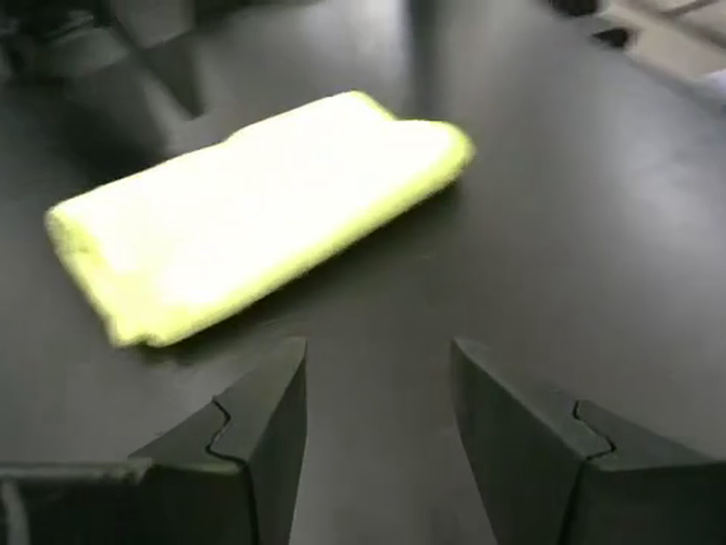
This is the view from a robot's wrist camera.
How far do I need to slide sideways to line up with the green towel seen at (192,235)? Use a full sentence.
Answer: The side-to-side move that centers the gripper on the green towel is 7.3cm left.
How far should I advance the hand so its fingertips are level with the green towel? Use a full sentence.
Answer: Looking down the gripper's axis, the fingertips are behind the green towel by 11.0cm.
